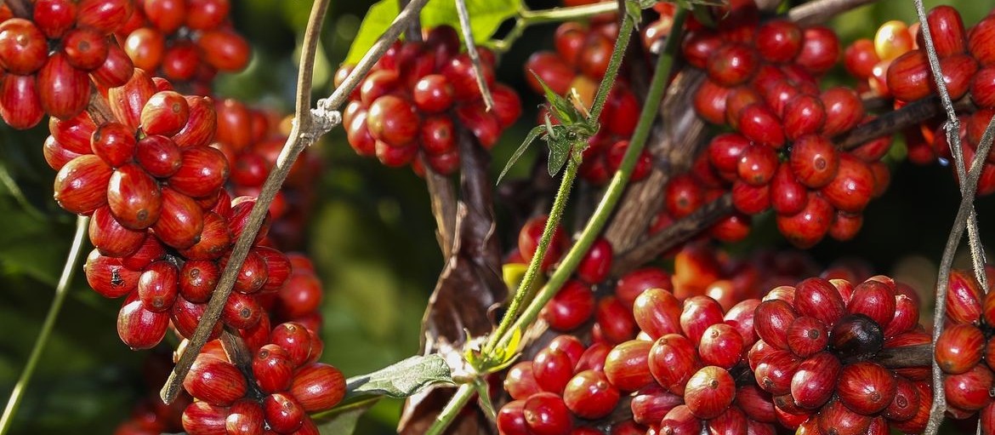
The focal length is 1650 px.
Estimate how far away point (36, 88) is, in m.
0.385
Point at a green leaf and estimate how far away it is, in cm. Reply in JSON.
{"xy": [401, 377], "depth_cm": 43.7}
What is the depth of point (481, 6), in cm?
56.1
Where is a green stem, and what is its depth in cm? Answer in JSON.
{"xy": [614, 184], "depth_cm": 46.1}
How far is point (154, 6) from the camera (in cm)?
51.3
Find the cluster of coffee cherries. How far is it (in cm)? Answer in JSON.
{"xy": [425, 104], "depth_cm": 49.0}
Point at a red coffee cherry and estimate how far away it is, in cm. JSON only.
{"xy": [214, 380], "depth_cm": 41.6}
